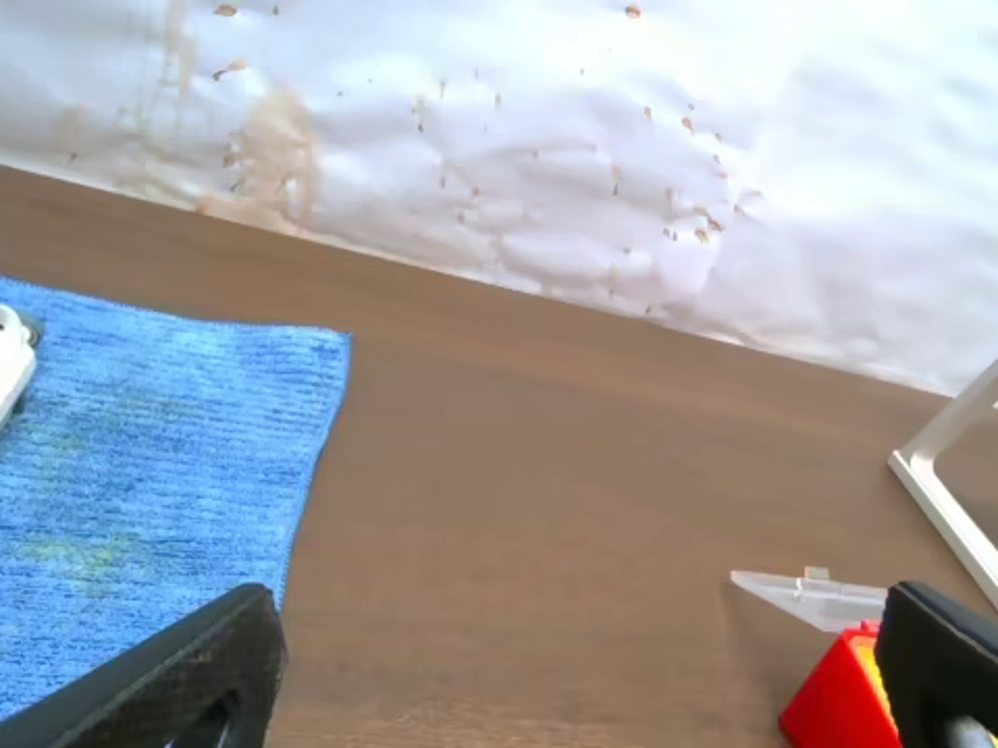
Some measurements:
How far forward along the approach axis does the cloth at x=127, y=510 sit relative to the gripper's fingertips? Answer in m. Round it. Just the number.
0.15

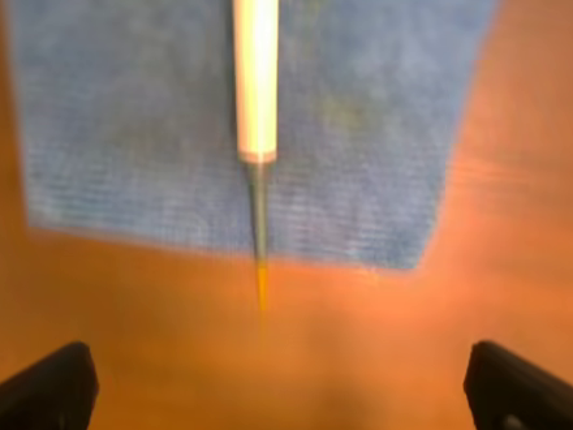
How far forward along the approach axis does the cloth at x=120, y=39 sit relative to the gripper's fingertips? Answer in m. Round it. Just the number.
0.21

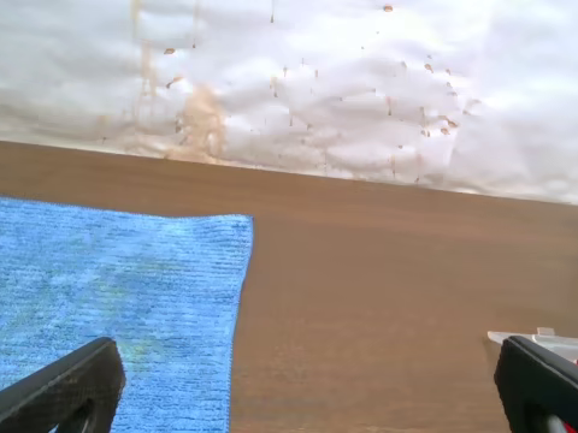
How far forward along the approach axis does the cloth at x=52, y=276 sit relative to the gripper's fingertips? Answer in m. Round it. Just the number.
0.20

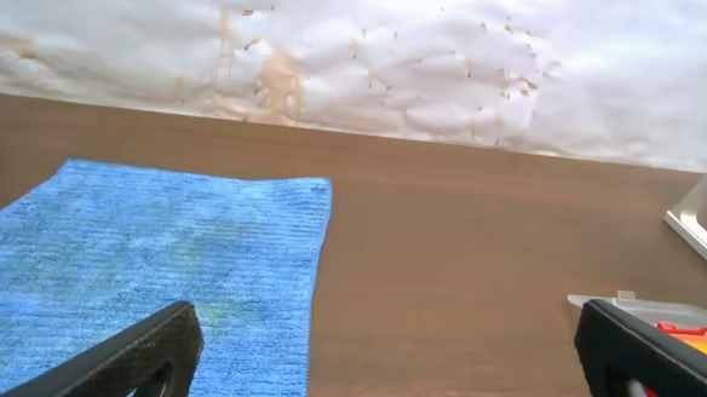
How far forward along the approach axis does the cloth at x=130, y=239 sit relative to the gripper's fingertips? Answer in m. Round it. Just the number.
0.20

